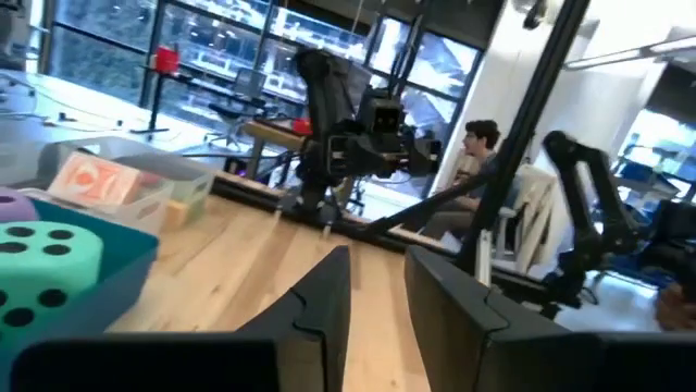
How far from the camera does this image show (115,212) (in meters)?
0.39

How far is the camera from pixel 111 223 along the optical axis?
367 millimetres

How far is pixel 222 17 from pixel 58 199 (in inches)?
179.98

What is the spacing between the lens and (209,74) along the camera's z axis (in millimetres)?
4416

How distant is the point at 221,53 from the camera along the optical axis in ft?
14.27

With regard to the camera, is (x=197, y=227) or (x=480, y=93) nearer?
(x=197, y=227)

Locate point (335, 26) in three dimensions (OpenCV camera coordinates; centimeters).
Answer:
(-18.1, -210.1, 427.6)

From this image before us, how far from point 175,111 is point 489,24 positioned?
4.01 m

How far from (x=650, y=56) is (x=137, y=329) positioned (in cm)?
452.5

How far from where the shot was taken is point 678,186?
13.180 feet

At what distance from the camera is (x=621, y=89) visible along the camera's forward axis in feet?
11.88

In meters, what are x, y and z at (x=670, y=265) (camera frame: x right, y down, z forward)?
(0.571, 0.117, 0.621)

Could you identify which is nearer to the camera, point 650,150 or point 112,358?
point 112,358

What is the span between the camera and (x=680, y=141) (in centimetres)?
420.8

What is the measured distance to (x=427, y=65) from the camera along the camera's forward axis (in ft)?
14.15

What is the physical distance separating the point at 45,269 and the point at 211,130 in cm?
458.2

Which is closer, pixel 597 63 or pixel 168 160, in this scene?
pixel 168 160
